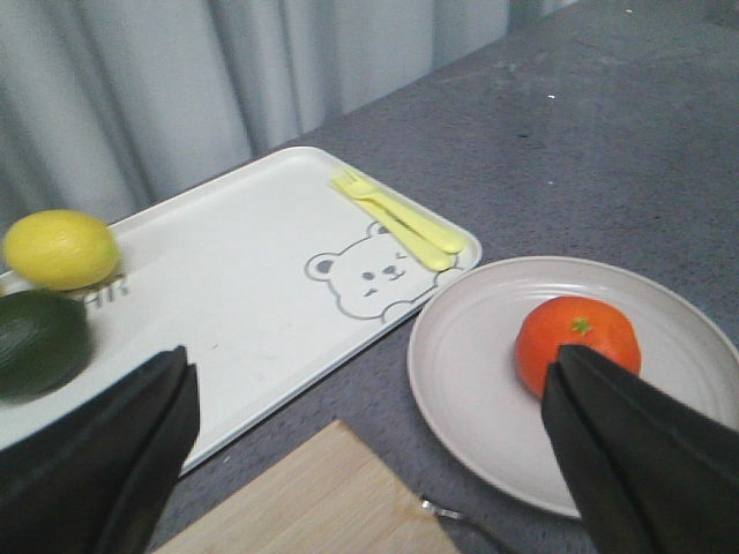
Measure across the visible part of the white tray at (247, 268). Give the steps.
Actual size ≈ 31.7 cm
Edges: (17, 440), (354, 206)
Size in the image = sqrt((354 - 17)^2 + (440 - 206)^2) = 410 px
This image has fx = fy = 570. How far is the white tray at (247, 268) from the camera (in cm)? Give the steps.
Depth = focal length * actual size / size in the image = 570 * 31.7 / 410 = 44.1 cm
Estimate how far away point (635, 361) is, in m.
0.33
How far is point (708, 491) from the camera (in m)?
0.07
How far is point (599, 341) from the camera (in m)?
0.33
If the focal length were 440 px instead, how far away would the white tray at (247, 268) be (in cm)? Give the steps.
Depth = focal length * actual size / size in the image = 440 * 31.7 / 410 = 34.0 cm
